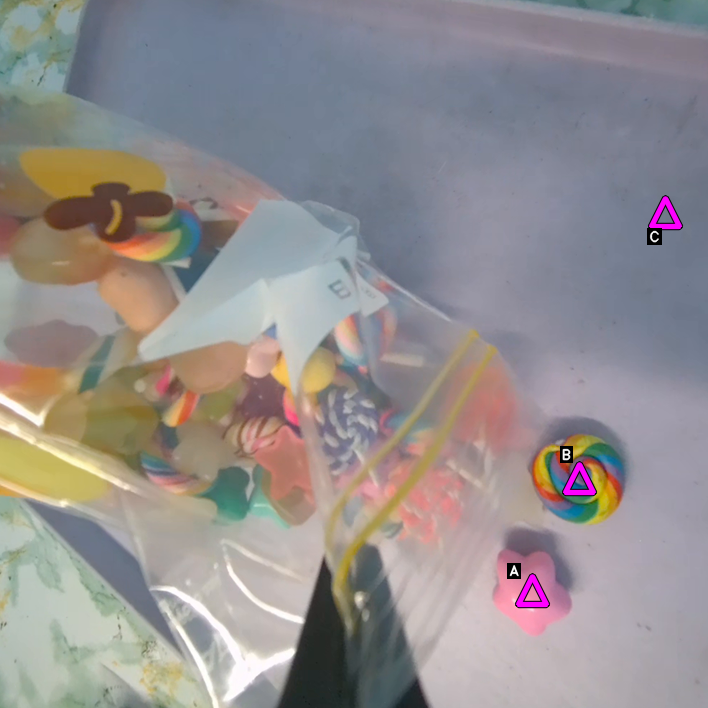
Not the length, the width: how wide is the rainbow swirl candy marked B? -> 2.7 centimetres.
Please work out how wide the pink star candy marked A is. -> 2.1 centimetres.
